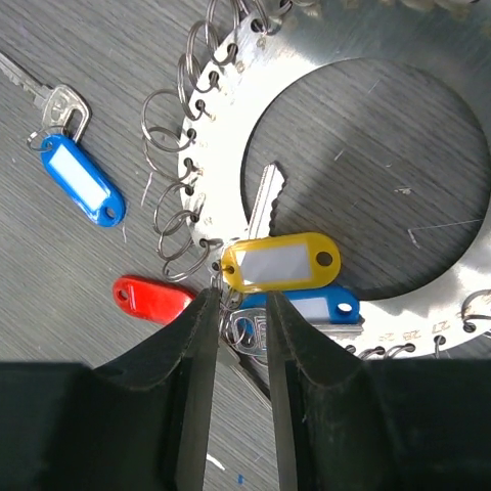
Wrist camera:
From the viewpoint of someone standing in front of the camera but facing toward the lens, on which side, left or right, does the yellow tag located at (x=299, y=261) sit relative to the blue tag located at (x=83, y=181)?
Left.
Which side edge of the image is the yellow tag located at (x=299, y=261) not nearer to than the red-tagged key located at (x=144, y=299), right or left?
Left.
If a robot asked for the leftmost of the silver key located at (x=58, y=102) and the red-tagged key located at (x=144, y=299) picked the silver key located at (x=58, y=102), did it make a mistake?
No.
